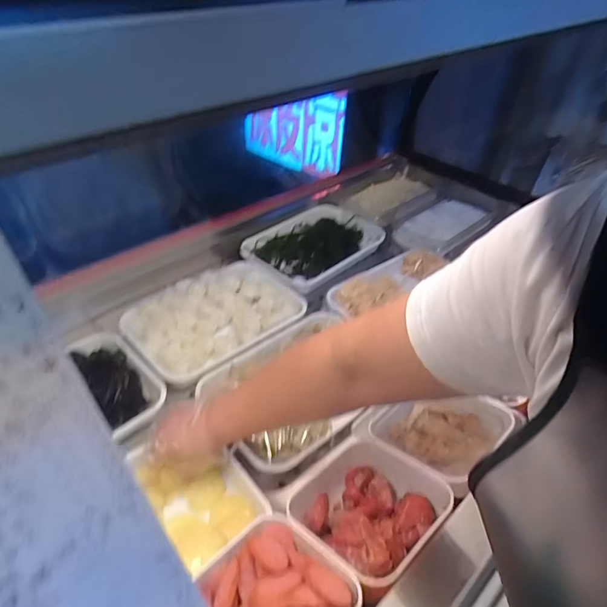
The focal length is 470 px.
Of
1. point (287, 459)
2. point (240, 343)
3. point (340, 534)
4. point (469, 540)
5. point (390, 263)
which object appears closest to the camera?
point (469, 540)

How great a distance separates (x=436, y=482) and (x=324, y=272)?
1.580 ft

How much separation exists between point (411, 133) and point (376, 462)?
3.185ft

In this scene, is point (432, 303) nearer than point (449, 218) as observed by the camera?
Yes

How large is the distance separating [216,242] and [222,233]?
24 millimetres

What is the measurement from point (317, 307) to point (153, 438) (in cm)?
43.1

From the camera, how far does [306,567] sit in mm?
478

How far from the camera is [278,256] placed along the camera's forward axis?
0.999m

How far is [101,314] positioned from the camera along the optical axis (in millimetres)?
843

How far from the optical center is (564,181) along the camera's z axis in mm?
1651

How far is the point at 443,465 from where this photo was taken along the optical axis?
0.604 m

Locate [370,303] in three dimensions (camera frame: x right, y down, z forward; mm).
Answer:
(128, 1, 892)

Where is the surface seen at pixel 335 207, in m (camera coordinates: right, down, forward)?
(0.078, -0.233, 1.138)

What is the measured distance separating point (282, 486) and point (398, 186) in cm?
87.6

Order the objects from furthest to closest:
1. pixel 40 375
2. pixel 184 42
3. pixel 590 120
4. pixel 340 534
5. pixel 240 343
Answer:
pixel 590 120 > pixel 240 343 > pixel 340 534 > pixel 184 42 > pixel 40 375

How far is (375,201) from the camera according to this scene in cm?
120.6

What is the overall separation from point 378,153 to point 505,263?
1.107m

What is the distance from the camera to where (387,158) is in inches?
50.89

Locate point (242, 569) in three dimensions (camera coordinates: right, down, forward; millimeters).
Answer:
(-62, 272, 482)

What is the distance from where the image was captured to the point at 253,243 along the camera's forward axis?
992 millimetres

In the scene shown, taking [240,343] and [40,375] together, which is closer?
[40,375]

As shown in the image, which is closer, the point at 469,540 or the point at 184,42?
the point at 184,42

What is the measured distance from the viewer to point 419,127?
1.294 metres
